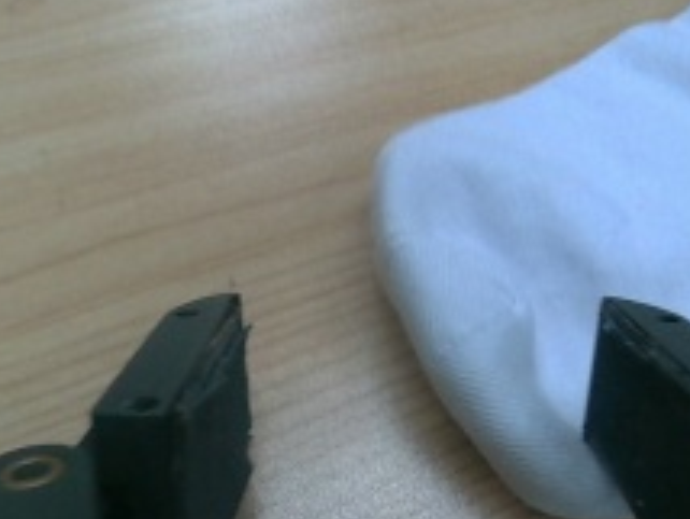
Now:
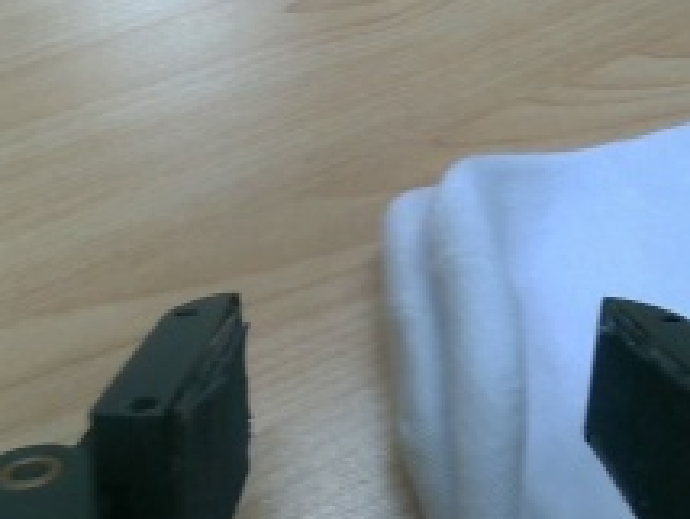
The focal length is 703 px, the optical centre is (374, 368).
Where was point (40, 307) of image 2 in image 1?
[441, 104]
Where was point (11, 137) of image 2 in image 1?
out of view
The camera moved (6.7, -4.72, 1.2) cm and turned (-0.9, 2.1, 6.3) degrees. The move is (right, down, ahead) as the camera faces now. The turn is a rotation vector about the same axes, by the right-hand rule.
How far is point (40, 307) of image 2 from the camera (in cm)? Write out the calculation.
In image 1: (441, 104)
Lens distortion: small
With the camera's turn undone = (441, 104) rotated by (0.9, -2.1, -6.3) degrees = (385, 88)
Shift in x = 385 − 40 = 345 px
Pixels from centre = 385 − 374 = 11 px
Depth = (focal length × move right − pixels from centre × move ahead) / shift = (703 × 6.7 − 11 × 1.2) / 345 = (4710.1 − 13.2) / 345 = 4696.9 / 345 = 13.6 cm
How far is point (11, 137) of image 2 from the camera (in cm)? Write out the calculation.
In image 1: out of view, so can't triangulate
Estimated depth ≈ 15.2 cm
